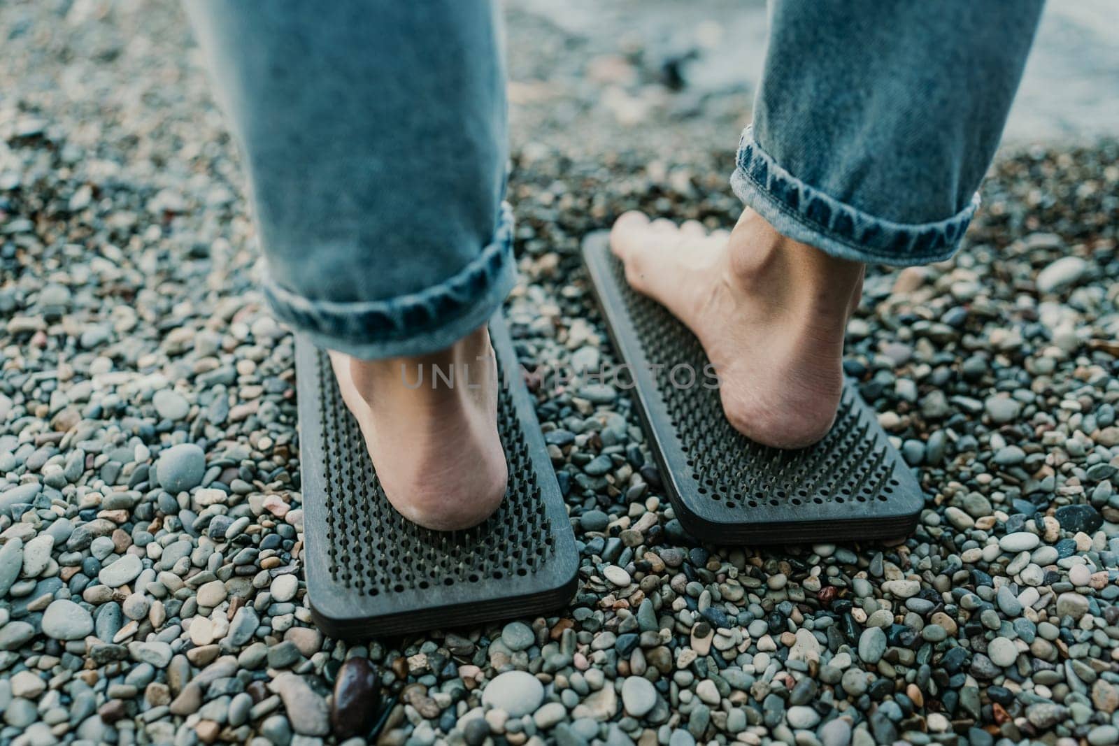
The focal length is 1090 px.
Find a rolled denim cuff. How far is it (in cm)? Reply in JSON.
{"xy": [838, 216], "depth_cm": 57.1}
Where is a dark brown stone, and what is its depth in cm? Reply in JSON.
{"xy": [355, 698], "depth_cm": 60.3}
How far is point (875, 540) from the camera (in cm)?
71.2
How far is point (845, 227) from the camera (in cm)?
57.1
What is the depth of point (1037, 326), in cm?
88.3
